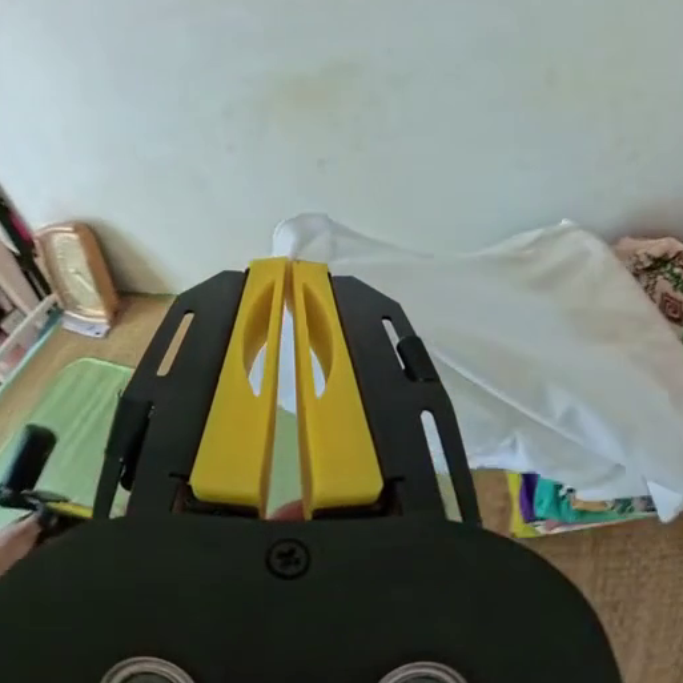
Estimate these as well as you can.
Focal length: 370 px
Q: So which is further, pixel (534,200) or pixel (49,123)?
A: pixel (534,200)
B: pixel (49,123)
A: B: pixel (49,123)
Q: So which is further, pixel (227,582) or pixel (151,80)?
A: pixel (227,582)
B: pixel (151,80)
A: B: pixel (151,80)
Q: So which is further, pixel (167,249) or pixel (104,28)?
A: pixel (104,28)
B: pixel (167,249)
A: B: pixel (167,249)
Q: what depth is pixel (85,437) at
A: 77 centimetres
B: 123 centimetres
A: A: 77 centimetres
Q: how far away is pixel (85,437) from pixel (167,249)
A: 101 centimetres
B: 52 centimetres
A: B: 52 centimetres
